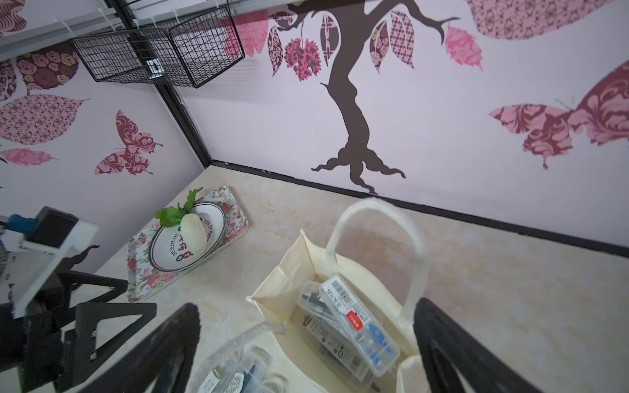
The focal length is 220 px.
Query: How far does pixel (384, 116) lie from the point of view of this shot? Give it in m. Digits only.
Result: 0.466
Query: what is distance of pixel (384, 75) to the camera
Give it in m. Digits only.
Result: 0.418
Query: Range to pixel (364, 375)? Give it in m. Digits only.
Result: 0.303
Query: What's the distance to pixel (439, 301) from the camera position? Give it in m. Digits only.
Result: 0.379
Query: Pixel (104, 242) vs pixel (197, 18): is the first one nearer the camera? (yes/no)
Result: no
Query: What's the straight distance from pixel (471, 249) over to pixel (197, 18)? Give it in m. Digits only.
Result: 0.709
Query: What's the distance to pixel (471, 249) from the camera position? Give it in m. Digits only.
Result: 0.428
